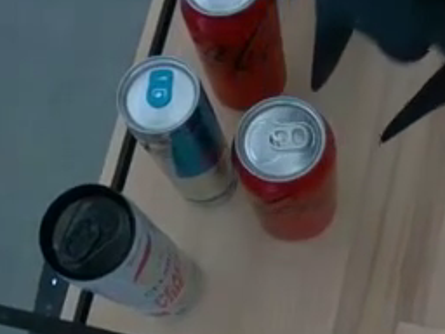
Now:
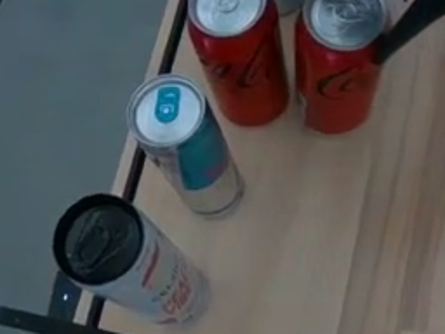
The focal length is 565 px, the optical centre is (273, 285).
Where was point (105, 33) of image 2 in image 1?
[93, 9]
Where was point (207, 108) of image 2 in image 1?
[202, 92]
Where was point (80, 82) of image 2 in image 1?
[68, 59]
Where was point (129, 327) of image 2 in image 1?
[119, 324]
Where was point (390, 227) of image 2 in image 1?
[389, 216]
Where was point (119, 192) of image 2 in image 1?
[107, 183]
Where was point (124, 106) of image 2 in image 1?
[113, 90]
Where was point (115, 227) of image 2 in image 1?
[105, 220]
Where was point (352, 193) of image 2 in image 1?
[350, 182]
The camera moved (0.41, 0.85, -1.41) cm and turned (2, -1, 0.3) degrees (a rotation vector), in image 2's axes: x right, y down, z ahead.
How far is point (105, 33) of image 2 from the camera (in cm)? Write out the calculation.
In image 1: (93, 9)
Lens distortion: small
Without the rotation = (93, 9) rotated by (-2, 1, -0.3) degrees = (105, 35)
Disparity in y = 35 - 33 = 2 px, too small to triangulate
Estimated depth ≈ 160.1 cm
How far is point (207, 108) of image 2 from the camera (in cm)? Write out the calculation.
In image 1: (202, 92)
Lens distortion: small
Without the rotation = (202, 92) rotated by (-2, 1, -0.3) degrees = (212, 114)
Disparity in y = 114 - 108 = 6 px, too small to triangulate
Estimated depth ≈ 36.1 cm
